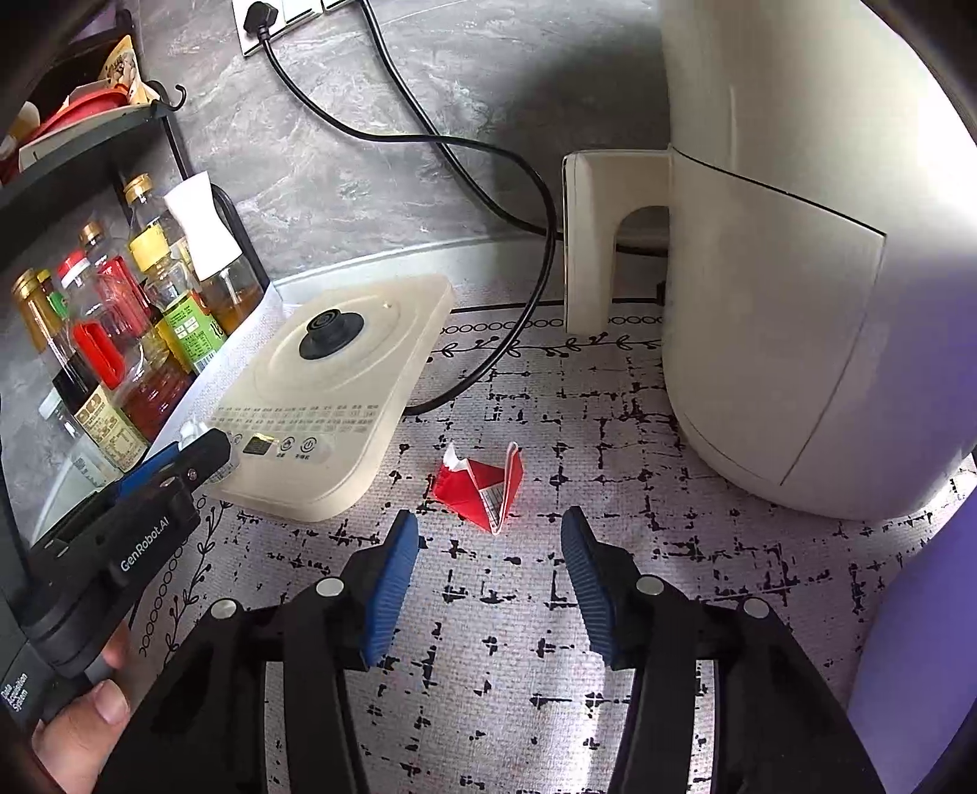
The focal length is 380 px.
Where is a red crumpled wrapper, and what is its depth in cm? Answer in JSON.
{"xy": [482, 485], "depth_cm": 18.6}
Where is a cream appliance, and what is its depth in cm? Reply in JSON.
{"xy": [794, 305], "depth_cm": 8.2}
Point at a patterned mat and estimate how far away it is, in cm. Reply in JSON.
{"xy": [488, 641], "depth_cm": 13.4}
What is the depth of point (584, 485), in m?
0.175
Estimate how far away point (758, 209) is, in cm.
7.6
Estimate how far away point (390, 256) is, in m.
0.312
